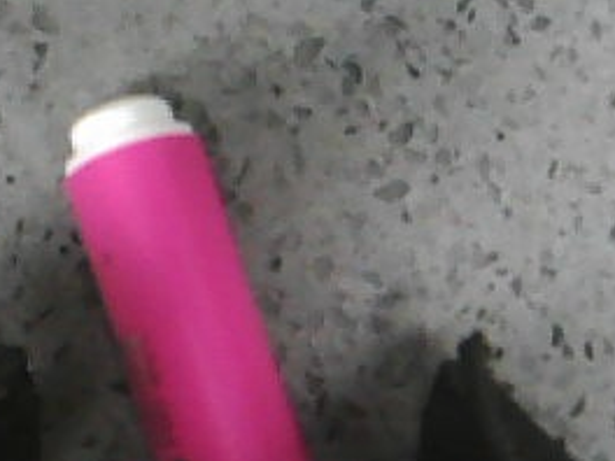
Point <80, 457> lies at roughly 12.6 centimetres from the camera.
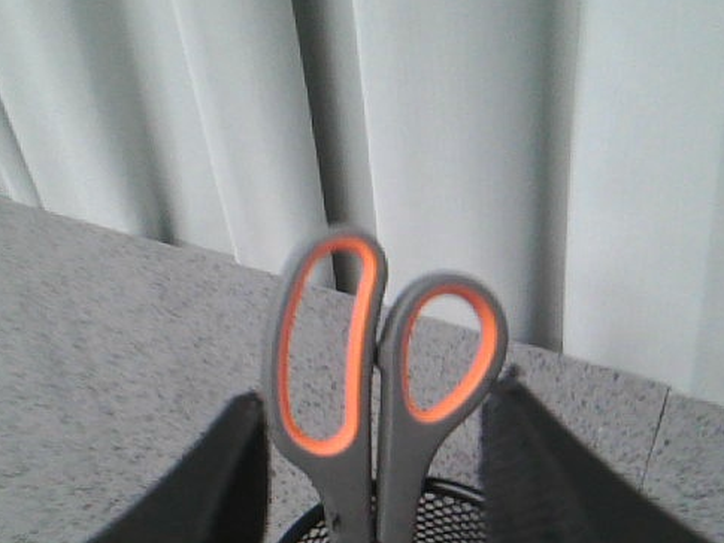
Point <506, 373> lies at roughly 41.0 centimetres from the camera.
